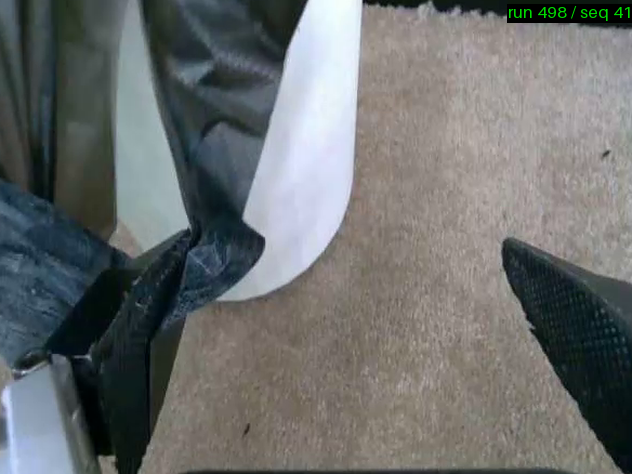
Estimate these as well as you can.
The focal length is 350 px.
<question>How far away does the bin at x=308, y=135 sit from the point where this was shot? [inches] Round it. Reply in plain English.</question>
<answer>The camera is separated from the bin at x=308, y=135 by 9 in.</answer>
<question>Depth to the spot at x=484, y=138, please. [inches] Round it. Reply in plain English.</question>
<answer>Relative to the camera, the spot at x=484, y=138 sits at a depth of 14 in.</answer>
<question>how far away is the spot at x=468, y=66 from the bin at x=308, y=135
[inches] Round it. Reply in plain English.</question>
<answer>The distance from the bin at x=308, y=135 to the spot at x=468, y=66 is 11 in.</answer>
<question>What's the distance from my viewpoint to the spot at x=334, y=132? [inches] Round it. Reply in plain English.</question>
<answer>The picture puts the spot at x=334, y=132 at a depth of 10 in.</answer>
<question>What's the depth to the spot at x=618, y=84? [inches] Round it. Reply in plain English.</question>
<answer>Measured from the camera, the spot at x=618, y=84 is 14 in away.</answer>
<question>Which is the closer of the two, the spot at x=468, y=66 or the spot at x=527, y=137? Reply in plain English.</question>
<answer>Weighing the spot at x=468, y=66 against the spot at x=527, y=137 for camera distance, the nearer is the spot at x=527, y=137.</answer>
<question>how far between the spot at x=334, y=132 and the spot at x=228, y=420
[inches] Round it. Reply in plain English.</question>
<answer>The 3D distance between the spot at x=334, y=132 and the spot at x=228, y=420 comes to 7 in.</answer>
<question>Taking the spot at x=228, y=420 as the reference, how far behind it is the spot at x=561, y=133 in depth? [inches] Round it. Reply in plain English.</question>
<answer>The extra depth of the spot at x=561, y=133 over the spot at x=228, y=420 is 4 in.</answer>
